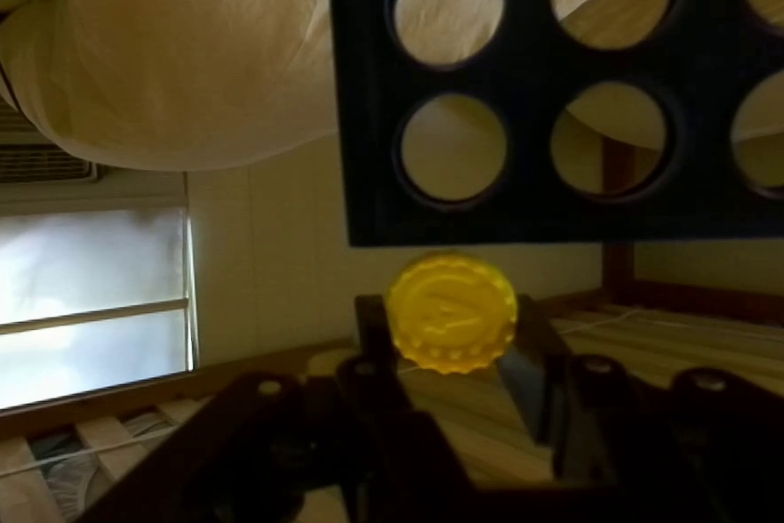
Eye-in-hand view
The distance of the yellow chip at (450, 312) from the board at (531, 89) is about five centimetres.
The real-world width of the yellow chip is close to three centimetres.
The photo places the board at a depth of fourteen centimetres.
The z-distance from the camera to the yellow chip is sixteen centimetres.
